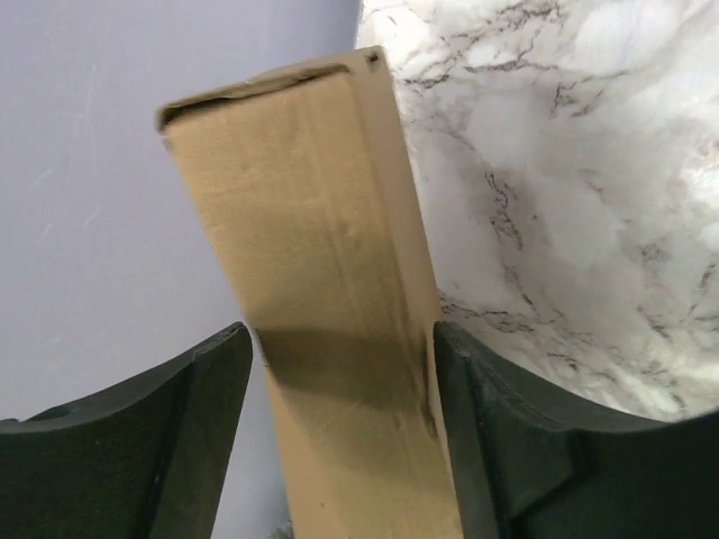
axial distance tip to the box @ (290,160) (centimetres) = 0.7
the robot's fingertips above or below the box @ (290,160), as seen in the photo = below
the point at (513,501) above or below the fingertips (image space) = below
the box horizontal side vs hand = left
